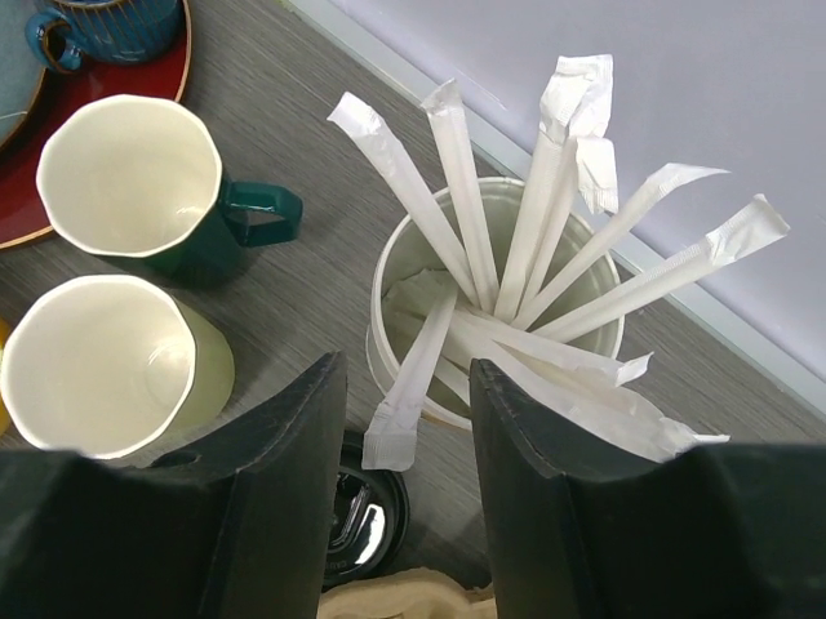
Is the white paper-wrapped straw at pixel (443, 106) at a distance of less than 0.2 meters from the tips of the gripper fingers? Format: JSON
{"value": true}
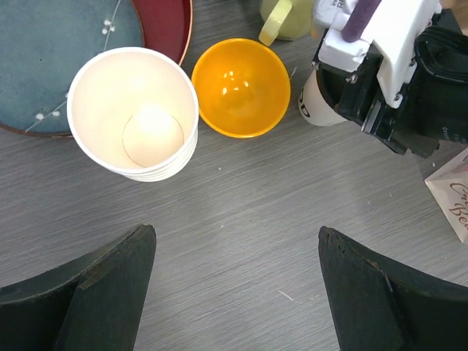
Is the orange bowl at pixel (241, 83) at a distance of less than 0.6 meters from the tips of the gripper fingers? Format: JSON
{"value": true}
